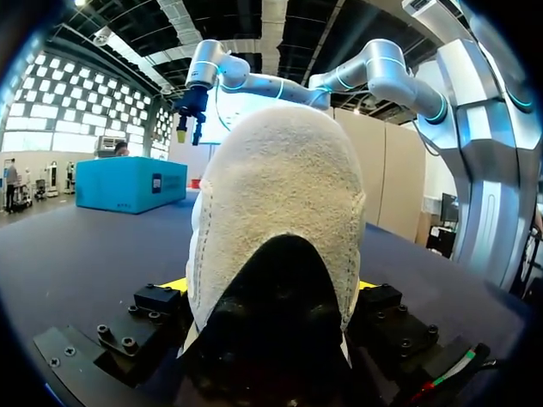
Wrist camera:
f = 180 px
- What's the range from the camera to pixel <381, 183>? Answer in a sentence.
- Relative to the camera, pixel <381, 183> sits at a depth of 2.16 m.
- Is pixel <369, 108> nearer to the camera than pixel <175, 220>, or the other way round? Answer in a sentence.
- Of pixel <369, 108> and pixel <175, 220>, the one nearer the lens is pixel <175, 220>.
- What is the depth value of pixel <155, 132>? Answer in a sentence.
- As far as I can tell, pixel <155, 132> is 4.95 m from the camera.
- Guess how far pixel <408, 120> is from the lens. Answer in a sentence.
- The distance from the camera to pixel <408, 120> is 3.39 m.
